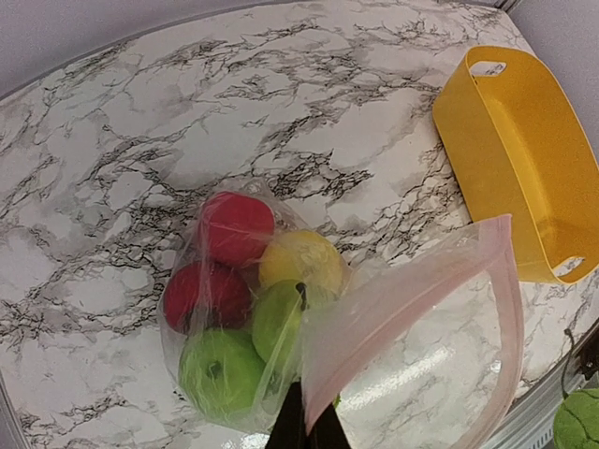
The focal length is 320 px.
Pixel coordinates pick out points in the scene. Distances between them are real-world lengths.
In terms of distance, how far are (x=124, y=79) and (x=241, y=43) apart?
6.77 inches

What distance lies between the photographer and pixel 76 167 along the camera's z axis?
0.317 meters

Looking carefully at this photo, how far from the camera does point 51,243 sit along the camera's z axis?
0.296 m

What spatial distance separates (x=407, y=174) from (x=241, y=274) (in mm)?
246

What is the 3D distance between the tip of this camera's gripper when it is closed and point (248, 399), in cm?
12.7

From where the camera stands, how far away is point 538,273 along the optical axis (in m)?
0.287

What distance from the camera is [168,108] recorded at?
35.0 centimetres

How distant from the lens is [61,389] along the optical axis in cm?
26.5

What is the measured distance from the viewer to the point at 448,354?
1.138 ft

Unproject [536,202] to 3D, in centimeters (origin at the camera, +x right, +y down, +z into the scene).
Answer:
(37.2, -4.6, 41.4)

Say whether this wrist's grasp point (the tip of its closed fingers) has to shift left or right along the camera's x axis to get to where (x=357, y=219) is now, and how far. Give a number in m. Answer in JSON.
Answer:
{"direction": "right", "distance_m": 0.058}

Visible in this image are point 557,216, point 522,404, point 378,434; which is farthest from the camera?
point 557,216

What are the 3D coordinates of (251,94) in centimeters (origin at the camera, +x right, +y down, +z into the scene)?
(-6.8, -17.3, 37.1)

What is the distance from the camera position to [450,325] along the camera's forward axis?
1.162ft

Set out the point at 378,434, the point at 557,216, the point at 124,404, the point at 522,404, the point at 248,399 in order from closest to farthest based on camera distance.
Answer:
1. the point at 248,399
2. the point at 124,404
3. the point at 378,434
4. the point at 522,404
5. the point at 557,216

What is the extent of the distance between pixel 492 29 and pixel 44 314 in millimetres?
914

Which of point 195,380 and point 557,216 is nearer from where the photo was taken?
point 195,380

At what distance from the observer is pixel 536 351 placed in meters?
0.370

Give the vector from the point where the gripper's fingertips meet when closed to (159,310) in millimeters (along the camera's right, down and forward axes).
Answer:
(-157, 31, 213)

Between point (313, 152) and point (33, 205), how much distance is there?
0.367 m

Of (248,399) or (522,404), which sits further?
(522,404)

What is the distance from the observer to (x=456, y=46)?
0.458m

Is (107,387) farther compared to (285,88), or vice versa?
(285,88)

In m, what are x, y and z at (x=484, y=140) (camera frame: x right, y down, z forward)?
(0.202, -0.102, 0.308)

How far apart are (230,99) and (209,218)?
0.177 metres

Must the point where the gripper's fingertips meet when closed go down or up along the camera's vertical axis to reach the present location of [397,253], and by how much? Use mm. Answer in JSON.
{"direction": "up", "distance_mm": 26}

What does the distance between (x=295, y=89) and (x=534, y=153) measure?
39.4 cm
